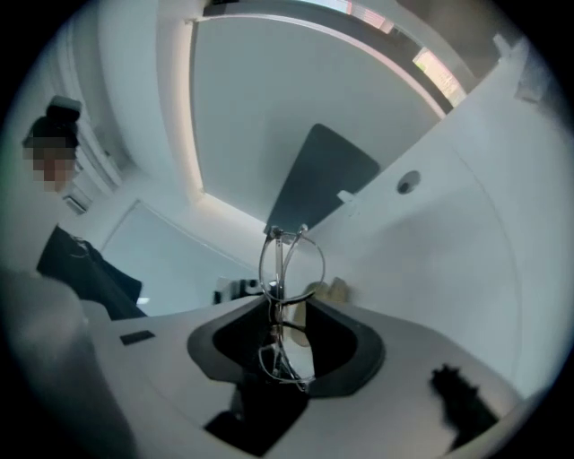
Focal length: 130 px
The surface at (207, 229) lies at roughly 108.8 cm from the camera.
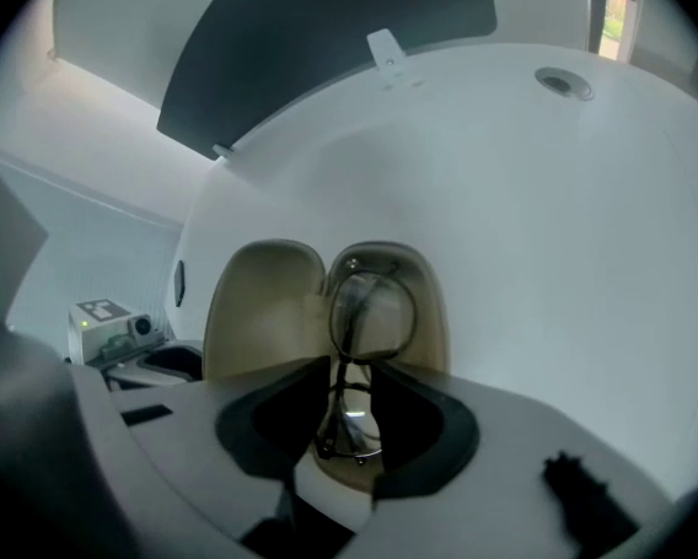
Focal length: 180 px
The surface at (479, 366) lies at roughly 8.6 cm from the camera.
